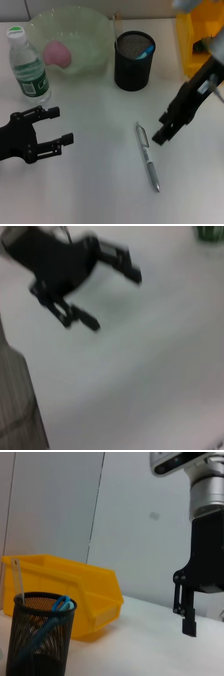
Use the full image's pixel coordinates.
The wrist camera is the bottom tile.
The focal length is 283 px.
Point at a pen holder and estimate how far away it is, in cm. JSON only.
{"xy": [41, 639], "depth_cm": 34.9}
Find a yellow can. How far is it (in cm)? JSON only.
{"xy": [78, 592], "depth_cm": 48.7}
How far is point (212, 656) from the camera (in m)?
0.546
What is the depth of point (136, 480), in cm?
86.9
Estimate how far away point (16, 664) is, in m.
0.358
